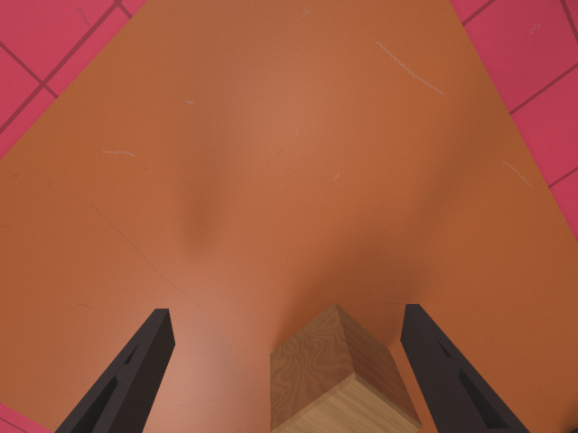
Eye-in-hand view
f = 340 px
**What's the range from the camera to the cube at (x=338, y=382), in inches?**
4.0 in

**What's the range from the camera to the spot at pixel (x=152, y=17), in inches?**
3.6 in

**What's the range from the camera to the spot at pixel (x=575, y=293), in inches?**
5.4 in

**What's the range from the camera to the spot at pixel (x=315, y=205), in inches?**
4.6 in

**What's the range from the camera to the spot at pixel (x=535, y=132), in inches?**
4.4 in

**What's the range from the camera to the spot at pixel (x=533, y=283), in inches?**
5.3 in

